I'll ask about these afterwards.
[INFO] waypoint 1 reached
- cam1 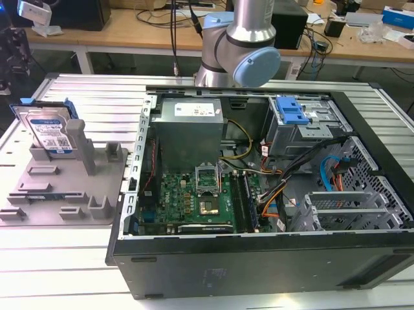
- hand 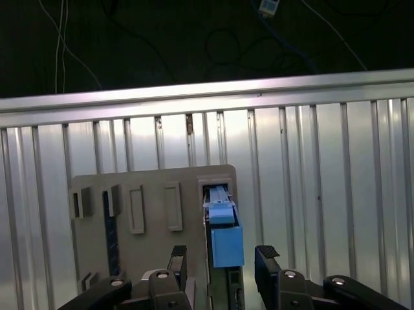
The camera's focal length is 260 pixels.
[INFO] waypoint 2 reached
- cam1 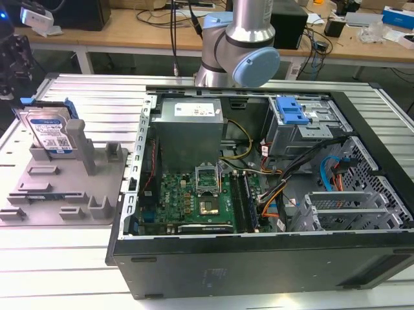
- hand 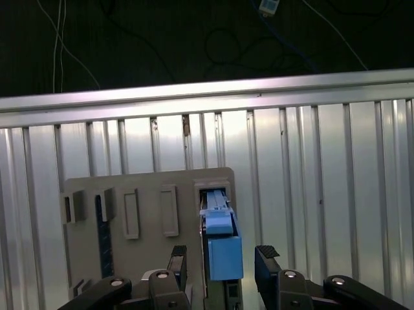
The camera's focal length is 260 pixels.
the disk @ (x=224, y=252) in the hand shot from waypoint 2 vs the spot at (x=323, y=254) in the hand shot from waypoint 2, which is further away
The spot at (x=323, y=254) in the hand shot from waypoint 2 sits farther back.
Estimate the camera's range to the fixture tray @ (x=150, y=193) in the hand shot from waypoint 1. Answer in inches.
It's about 12.6 in away.
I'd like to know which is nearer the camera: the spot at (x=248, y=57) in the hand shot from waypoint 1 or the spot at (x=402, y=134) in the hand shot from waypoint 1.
I'd say the spot at (x=402, y=134) in the hand shot from waypoint 1.
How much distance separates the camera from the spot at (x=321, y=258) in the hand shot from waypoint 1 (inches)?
Close to 13.1 in.
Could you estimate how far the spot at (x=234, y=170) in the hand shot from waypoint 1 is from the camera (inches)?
Close to 12.7 in.
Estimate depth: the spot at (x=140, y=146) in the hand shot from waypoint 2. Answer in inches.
Depth: 12.4 in.
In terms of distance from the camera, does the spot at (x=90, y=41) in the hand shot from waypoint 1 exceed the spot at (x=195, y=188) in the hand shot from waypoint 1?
yes
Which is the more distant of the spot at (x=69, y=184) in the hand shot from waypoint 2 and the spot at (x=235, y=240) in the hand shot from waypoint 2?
The spot at (x=69, y=184) in the hand shot from waypoint 2 is further away.
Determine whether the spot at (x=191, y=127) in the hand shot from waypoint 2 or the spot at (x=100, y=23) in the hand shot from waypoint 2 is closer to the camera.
That's the spot at (x=191, y=127) in the hand shot from waypoint 2.
